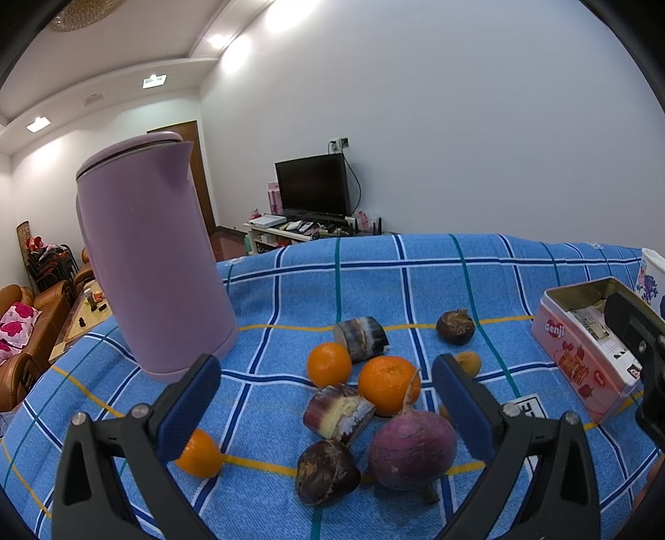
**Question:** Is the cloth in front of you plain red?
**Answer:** No, it's blue with stripes.

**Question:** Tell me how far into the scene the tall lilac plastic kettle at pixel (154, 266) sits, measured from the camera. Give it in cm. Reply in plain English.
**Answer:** The tall lilac plastic kettle at pixel (154, 266) sits about 18.0 centimetres away.

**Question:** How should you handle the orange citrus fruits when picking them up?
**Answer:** Grip gently so they aren't squashed.

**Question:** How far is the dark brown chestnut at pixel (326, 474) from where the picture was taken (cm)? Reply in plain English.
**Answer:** The dark brown chestnut at pixel (326, 474) sits about 10.8 centimetres away.

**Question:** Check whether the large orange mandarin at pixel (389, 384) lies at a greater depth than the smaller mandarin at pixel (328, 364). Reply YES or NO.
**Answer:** NO.

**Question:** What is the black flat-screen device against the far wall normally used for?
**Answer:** It is normally used for watching programmes and videos.

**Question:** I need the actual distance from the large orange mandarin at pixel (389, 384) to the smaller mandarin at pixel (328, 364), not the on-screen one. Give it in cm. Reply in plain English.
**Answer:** It comes to 5.0 centimetres.

